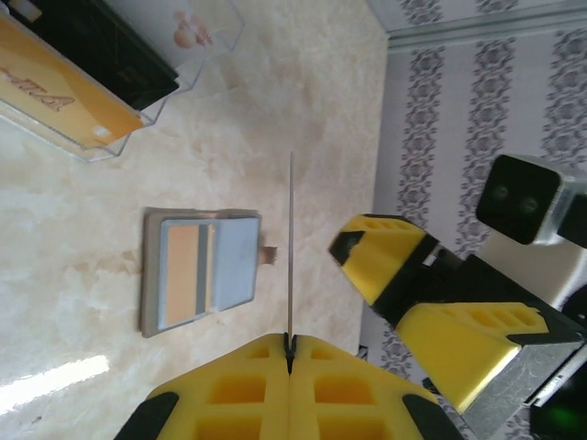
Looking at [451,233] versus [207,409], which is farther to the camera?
[451,233]

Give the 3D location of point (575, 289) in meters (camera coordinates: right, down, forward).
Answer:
(0.148, 0.034, 0.183)

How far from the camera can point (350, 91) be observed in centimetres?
62.6

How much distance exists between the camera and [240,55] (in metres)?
0.37

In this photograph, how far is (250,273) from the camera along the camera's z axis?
413 mm

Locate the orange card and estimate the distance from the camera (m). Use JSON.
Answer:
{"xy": [57, 82], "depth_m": 0.188}

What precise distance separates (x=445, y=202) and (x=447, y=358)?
71.6 centimetres

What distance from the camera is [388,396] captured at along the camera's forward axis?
0.205 feet

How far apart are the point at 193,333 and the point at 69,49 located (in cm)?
26.2

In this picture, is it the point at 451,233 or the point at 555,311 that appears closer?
the point at 555,311

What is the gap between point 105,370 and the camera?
0.27 m

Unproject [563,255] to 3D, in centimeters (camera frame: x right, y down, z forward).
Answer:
(14.1, 1.6, 18.2)

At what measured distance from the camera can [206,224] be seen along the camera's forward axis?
1.126ft

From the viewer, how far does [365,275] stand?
21.3cm

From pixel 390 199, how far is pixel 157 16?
721mm

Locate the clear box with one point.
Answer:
(207,57)

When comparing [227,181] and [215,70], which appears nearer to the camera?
[215,70]

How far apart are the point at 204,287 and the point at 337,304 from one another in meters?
0.38

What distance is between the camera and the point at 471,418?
0.14m
